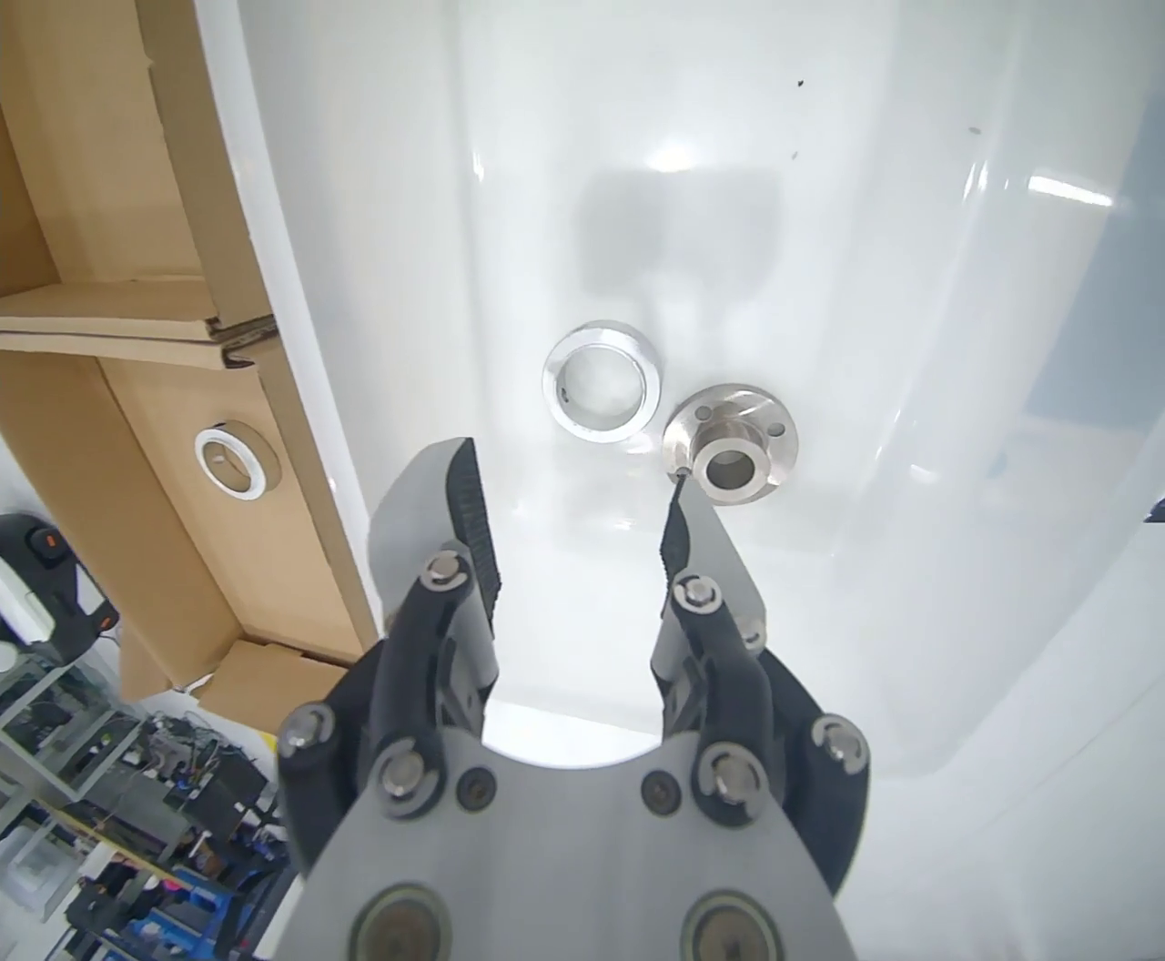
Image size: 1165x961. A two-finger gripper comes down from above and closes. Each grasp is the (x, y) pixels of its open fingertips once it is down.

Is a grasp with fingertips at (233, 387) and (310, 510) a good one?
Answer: No

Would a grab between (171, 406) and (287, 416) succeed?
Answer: No

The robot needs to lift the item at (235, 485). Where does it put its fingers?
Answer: [[201, 409], [282, 502]]

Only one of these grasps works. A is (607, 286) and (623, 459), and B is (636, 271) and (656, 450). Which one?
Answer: A

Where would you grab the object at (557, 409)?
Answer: [[512, 391], [704, 381]]

